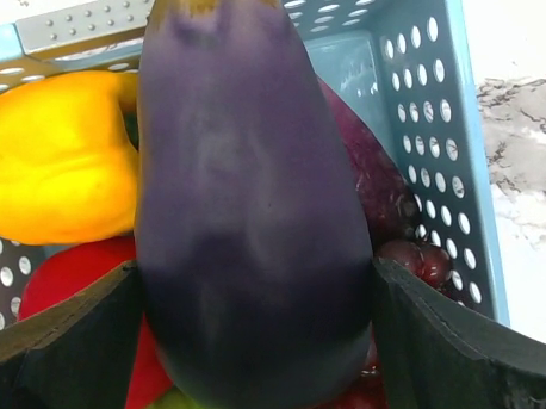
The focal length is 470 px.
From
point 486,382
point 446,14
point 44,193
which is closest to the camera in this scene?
point 486,382

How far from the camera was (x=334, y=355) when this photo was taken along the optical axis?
0.130 metres

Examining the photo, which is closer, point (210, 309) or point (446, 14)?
point (210, 309)

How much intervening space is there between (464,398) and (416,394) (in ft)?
0.099

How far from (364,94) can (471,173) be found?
8.9 cm

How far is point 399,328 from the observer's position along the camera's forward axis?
0.384 feet

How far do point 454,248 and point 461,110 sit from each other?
0.063 m

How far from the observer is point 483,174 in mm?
165

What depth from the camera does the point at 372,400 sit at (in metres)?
0.190

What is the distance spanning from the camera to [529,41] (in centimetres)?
24.0

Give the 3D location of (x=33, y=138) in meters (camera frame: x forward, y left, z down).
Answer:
(0.174, 0.089, -0.024)

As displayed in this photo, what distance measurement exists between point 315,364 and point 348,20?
0.153 metres

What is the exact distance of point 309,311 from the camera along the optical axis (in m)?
0.121

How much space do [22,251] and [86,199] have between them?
7.4 cm

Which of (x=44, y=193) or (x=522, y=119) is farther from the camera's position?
(x=522, y=119)

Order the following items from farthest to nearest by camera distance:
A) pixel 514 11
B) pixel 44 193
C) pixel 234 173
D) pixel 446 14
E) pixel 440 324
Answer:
pixel 514 11, pixel 44 193, pixel 446 14, pixel 234 173, pixel 440 324

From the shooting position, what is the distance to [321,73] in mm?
238

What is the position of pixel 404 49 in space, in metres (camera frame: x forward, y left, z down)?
(0.200, -0.057, -0.067)

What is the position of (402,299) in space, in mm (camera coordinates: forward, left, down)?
(113, -32, 23)

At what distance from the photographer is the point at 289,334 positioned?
0.121 m

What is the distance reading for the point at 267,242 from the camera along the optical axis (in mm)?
114

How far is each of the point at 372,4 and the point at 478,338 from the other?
147mm

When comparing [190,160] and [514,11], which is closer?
[190,160]
